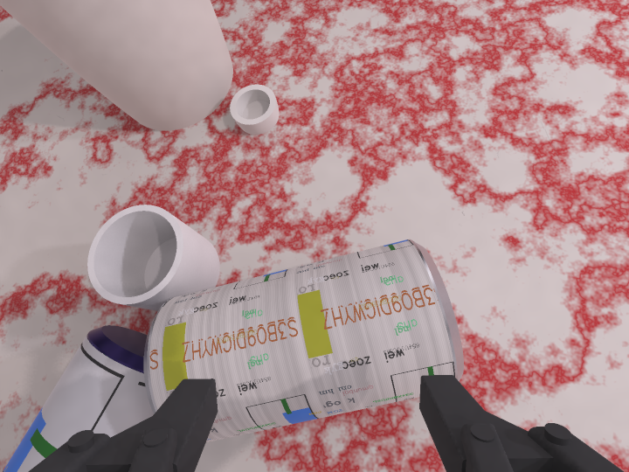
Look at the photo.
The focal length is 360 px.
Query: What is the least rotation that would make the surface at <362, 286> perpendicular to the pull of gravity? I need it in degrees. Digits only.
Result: 22
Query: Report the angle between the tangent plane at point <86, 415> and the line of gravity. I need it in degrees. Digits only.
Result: 75
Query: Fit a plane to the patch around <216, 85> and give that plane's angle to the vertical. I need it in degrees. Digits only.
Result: 6
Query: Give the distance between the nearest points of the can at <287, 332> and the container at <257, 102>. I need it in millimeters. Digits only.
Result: 106
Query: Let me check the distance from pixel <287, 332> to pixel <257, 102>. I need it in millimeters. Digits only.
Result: 173
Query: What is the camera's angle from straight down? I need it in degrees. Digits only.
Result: 20
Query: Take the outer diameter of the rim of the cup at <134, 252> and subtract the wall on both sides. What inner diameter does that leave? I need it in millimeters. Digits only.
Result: 44
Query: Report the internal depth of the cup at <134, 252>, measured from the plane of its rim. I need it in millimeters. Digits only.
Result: 42
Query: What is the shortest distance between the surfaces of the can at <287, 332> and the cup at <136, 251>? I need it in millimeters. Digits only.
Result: 4
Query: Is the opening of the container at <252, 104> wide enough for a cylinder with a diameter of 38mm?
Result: No
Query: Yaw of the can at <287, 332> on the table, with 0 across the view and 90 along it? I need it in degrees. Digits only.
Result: 12
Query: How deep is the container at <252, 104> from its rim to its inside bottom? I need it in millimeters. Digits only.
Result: 10
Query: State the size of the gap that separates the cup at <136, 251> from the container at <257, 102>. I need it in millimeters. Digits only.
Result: 75
